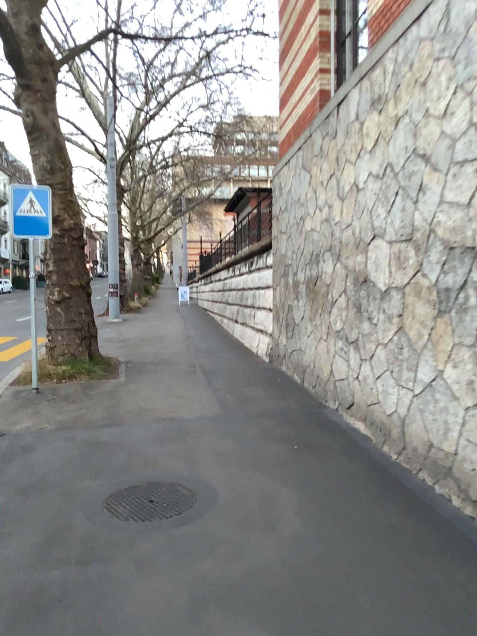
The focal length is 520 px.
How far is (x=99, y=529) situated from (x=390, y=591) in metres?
1.80

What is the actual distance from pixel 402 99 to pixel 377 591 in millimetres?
3663

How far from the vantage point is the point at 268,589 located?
105 inches

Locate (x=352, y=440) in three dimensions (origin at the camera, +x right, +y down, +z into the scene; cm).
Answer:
(110, 122, 498)

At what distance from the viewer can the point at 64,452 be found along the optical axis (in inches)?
188

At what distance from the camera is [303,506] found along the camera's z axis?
3596mm

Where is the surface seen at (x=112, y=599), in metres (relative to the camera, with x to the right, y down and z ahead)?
(-0.63, 1.44, 2.62)

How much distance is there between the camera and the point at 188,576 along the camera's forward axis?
280cm

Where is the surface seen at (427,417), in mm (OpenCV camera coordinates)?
(1446, 810, 3998)

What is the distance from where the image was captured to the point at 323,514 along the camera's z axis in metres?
3.47

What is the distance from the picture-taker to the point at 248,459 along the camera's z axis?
4535mm

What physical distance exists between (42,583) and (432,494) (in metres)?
2.58

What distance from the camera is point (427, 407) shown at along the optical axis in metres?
4.00

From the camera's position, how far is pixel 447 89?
3.60 meters

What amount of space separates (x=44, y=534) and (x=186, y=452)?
5.41 ft

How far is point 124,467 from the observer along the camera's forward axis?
4.41 metres
